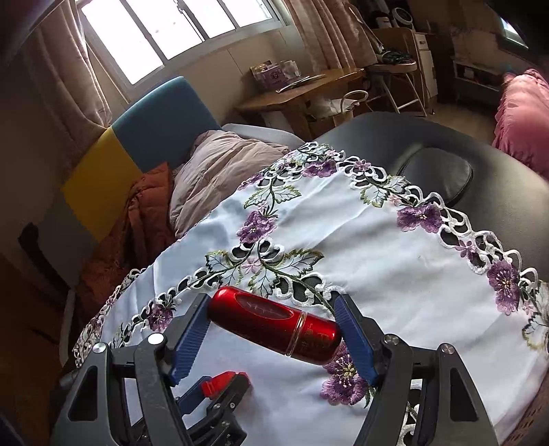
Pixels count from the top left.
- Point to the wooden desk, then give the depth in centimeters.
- 302,89, 67.9cm
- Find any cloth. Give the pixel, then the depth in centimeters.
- 395,274, 18.3cm
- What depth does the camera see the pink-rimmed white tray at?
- I'd need a view that shows the pink-rimmed white tray, and this one doesn't.
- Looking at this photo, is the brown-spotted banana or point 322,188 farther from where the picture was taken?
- I can't answer that: there isn't a brown-spotted banana in the photo.
